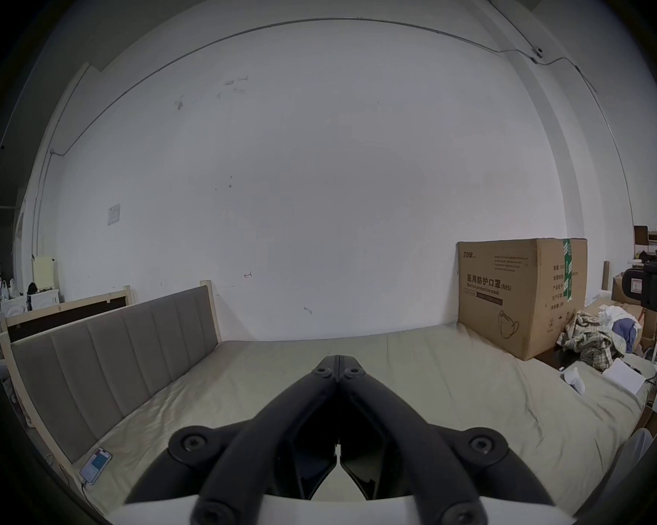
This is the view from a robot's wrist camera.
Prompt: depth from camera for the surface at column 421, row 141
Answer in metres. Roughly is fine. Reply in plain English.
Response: 1.08 m.

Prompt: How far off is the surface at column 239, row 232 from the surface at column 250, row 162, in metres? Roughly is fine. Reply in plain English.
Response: Roughly 0.44 m in a straight line.

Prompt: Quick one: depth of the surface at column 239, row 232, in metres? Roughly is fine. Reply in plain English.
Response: I'd estimate 1.15 m.

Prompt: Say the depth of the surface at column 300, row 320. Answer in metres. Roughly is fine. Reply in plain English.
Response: About 1.17 m.

